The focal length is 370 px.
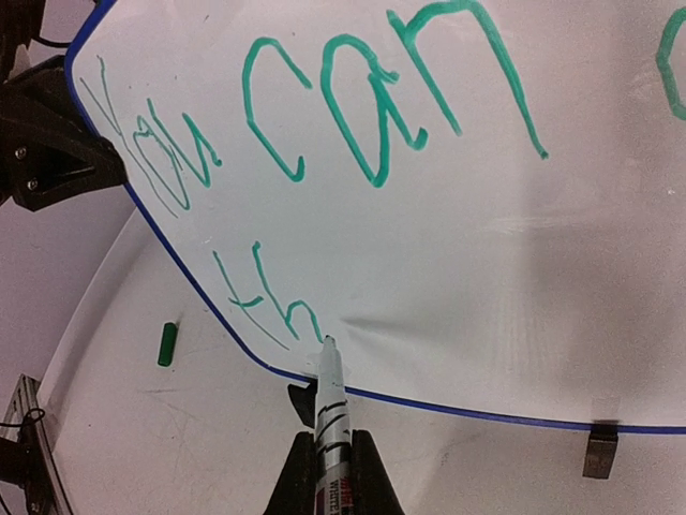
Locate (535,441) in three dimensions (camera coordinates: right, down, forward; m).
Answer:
(0.097, 0.089, 0.147)

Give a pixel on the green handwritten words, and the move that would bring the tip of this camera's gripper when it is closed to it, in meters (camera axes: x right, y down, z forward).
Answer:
(377,176), offset (0.009, -0.072, -0.001)

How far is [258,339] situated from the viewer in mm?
200

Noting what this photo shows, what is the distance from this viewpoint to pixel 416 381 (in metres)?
0.15

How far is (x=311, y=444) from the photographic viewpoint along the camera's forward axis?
0.08 m

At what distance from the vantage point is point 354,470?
0.07 meters

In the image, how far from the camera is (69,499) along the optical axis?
29.5 centimetres

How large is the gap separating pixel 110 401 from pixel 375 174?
15.71 inches

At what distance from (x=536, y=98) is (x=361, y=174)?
48 millimetres

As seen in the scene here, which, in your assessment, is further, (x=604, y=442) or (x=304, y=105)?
(x=604, y=442)

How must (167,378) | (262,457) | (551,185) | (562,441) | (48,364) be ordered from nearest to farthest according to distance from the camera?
(551,185) → (562,441) → (262,457) → (167,378) → (48,364)

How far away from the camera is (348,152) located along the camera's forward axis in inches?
3.60

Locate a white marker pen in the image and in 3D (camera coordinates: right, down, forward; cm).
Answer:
(331, 413), at (-0.1, 4.3, 9.6)

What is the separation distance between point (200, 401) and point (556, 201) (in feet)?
0.93

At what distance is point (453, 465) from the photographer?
0.16 metres

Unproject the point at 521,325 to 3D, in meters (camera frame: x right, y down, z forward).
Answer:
(0.058, 0.021, 0.104)

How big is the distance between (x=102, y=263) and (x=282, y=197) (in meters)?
0.58

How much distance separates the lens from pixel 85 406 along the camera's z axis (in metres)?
0.36
